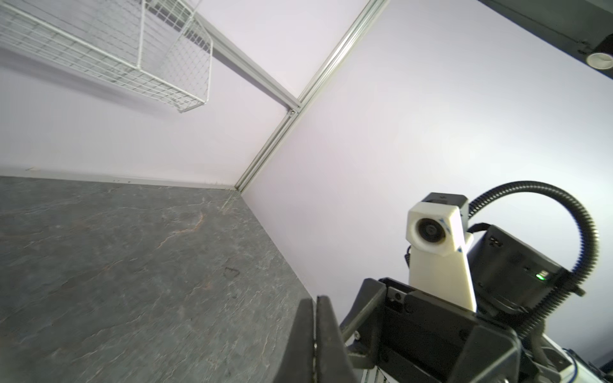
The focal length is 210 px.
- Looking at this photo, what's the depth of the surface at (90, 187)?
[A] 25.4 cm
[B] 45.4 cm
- [B]
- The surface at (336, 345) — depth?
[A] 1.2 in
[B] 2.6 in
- [B]
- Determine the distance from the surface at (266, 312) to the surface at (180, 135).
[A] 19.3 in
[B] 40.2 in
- [A]
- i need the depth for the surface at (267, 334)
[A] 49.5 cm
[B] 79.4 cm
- [A]
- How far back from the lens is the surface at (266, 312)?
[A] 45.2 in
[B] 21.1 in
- [B]
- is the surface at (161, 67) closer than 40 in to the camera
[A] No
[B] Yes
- [B]
